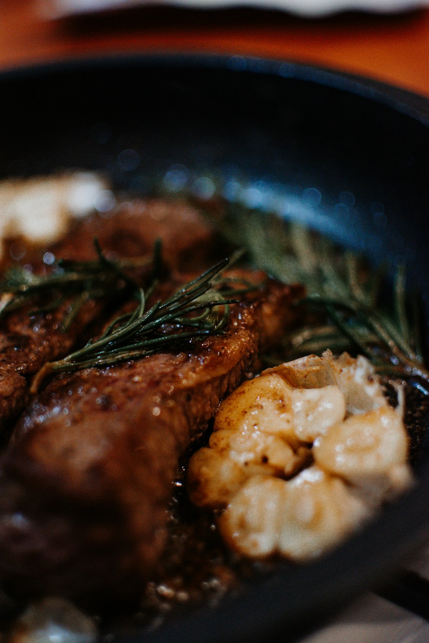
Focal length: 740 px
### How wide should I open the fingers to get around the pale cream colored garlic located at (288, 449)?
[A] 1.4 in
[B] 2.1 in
[B] 2.1 in

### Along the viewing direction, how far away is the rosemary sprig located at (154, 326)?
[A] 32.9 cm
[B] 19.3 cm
[B] 19.3 cm

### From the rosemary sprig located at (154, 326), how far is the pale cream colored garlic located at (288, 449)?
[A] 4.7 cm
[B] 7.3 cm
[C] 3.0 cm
[A] 4.7 cm

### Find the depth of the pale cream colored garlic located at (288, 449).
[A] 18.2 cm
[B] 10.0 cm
[A] 18.2 cm

